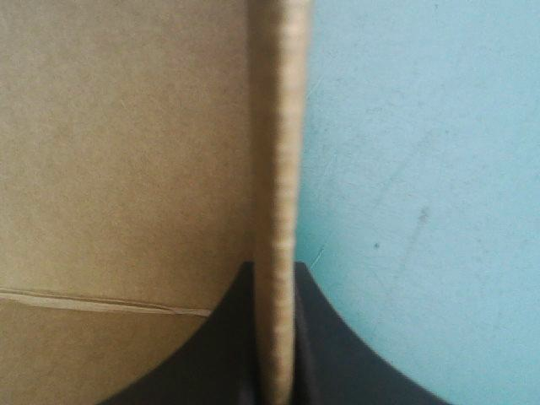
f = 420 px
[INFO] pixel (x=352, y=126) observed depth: 29.1 cm
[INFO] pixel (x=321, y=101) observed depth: 29.3 cm
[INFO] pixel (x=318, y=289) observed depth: 10.4 cm
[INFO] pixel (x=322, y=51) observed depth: 29.4 cm
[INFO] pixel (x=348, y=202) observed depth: 28.9 cm
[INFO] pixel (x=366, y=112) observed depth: 29.1 cm
